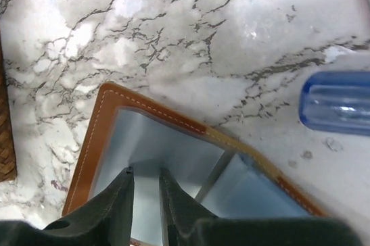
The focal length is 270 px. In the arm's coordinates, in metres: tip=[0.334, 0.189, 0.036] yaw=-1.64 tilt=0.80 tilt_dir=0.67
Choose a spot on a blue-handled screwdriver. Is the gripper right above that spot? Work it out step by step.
Blue-handled screwdriver: at (337, 103)
Spot straight below the gripper: (145, 174)
Offset right in the picture ~ 0.083 m
Offset up in the picture ~ 0.047 m
Picture right, in the arm's axes = (cos(yaw), sin(yaw)) = (cos(-1.64), sin(-1.64)) = (-0.069, -0.998)
Picture up, in the arm's axes = (-sin(yaw), cos(yaw)) = (0.998, -0.069)
Move = offset right * picture right + offset up * picture up = 0.083 * (-0.069, -0.998) + 0.047 * (0.998, -0.069) = (0.041, -0.086) m
Target = tip + move = (0.334, 0.189) + (0.041, -0.086) = (0.375, 0.103) m
Distance to move = sqrt(0.041**2 + (-0.086)**2) = 0.095 m
Lined up (within 0.02 m)? 0.095 >= 0.02, so no
